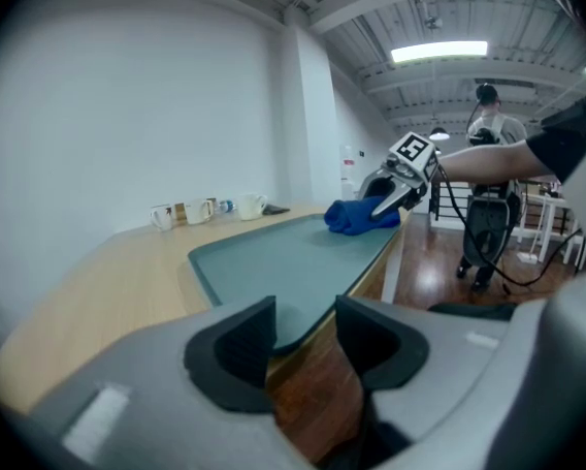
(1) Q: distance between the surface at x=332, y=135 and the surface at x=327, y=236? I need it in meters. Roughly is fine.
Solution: They're about 1.37 m apart.
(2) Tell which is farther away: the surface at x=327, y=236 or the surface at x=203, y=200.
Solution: The surface at x=203, y=200, it's more distant.
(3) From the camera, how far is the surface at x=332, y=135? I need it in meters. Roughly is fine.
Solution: 1.25 m, roughly.
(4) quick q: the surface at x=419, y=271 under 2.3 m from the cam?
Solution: yep
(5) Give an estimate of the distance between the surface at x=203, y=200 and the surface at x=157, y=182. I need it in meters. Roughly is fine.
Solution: It's about 0.47 m.
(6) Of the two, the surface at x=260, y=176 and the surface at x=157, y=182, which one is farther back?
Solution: The surface at x=260, y=176 is further.
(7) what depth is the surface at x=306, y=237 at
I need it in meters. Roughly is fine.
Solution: 0.30 m, roughly.
